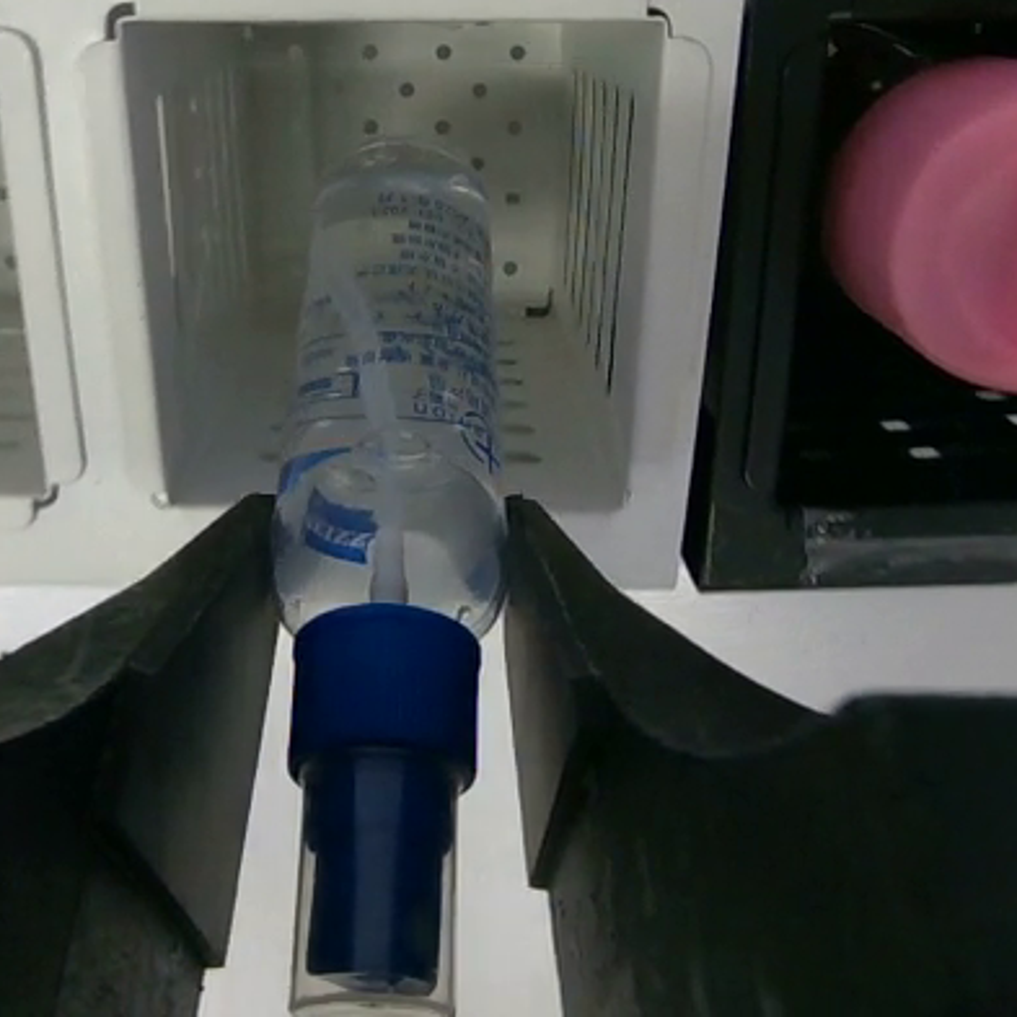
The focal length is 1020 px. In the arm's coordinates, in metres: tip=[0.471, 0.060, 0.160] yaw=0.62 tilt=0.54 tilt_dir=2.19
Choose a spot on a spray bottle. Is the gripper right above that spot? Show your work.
Spray bottle: pixel (392, 345)
Where the gripper would land: (389, 518)
Gap right in the picture ≈ 0.000 m
Gap up in the picture ≈ 0.024 m
Picture right, in the arm's axes = (cos(yaw), sin(yaw)) = (cos(0.62), sin(0.62)) = (0.814, 0.581)
Picture up, in the arm's axes = (-sin(yaw), cos(yaw)) = (-0.581, 0.814)
Move = gap right · picture right + gap up · picture up = 0.000 · (0.814, 0.581) + 0.024 · (-0.581, 0.814) = (-0.014, 0.020) m
Target = tip + move = (0.471, 0.060) + (-0.014, 0.020) = (0.457, 0.080) m
Distance to move = √((-0.014)² + 0.020²) = 0.024 m
Lined up (within 0.02 m)? 0.024 ≥ 0.02, so no
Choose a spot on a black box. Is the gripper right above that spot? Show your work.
Black box: pixel (769, 239)
Where the gripper would land: (389, 518)
Gap right in the picture ≈ 0.056 m
Gap up in the picture ≈ 0.040 m
Picture right, in the arm's axes = (cos(yaw), sin(yaw)) = (cos(0.62), sin(0.62)) = (0.814, 0.581)
Picture up, in the arm's axes = (-sin(yaw), cos(yaw)) = (-0.581, 0.814)
Move = gap right · picture right + gap up · picture up = 0.056 · (0.814, 0.581) + 0.040 · (-0.581, 0.814) = (0.022, 0.065) m
Target = tip + move = (0.471, 0.060) + (0.022, 0.065) = (0.493, 0.125) m
Distance to move = √(0.022² + 0.065²) = 0.069 m
Lined up (within 0.02 m)? 0.069 ≥ 0.02, so no
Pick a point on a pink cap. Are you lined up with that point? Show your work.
Pink cap: pixel (1013, 218)
Where the gripper would land: (389, 518)
Gap right in the picture ≈ 0.078 m
Gap up in the picture ≈ 0.046 m
Picture right, in the arm's axes = (cos(yaw), sin(yaw)) = (cos(0.62), sin(0.62)) = (0.814, 0.581)
Picture up, in the arm's axes = (-sin(yaw), cos(yaw)) = (-0.581, 0.814)
Move = gap right · picture right + gap up · picture up = 0.078 · (0.814, 0.581) + 0.046 · (-0.581, 0.814) = (0.037, 0.083) m
Target = tip + move = (0.471, 0.060) + (0.037, 0.083) = (0.508, 0.143) m
Distance to move = √(0.037² + 0.083²) = 0.091 m
Lined up (within 0.02 m)? 0.091 ≥ 0.02, so no
